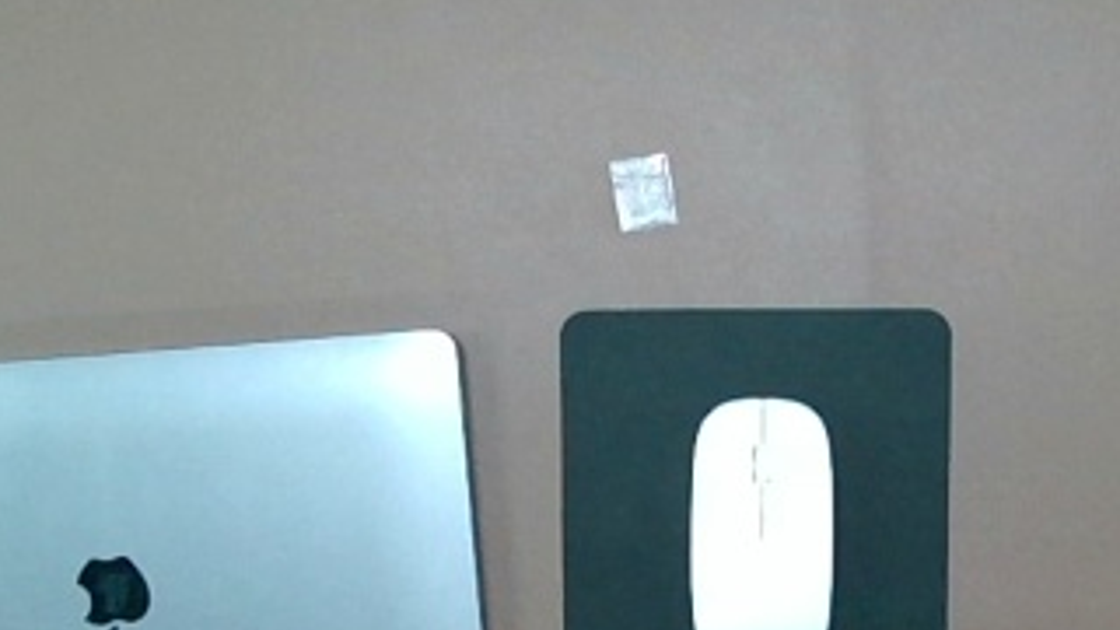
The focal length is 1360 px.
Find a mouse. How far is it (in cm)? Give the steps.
Pixel: (764, 446)
Opposite edges: (691, 532), (831, 532)
Size in pixels = 831 - 691 = 140 px
Physical size ~ 5.8 cm
Depth = focal length * physical size / size in pixels = 1360 * 5.8 / 140 = 56.3 cm
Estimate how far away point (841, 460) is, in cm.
56.5
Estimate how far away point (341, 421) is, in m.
0.56
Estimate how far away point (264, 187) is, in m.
0.56
